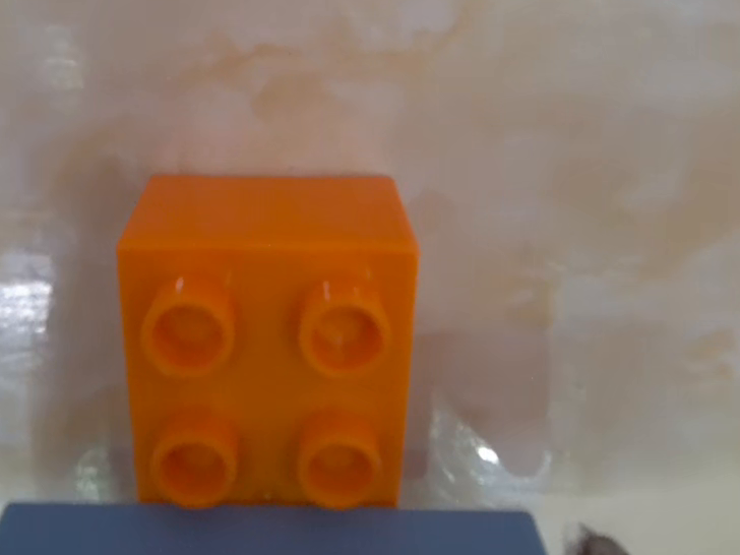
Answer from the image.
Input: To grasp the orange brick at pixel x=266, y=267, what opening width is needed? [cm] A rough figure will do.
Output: 3 cm
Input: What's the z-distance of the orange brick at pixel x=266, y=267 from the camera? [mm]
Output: 72 mm
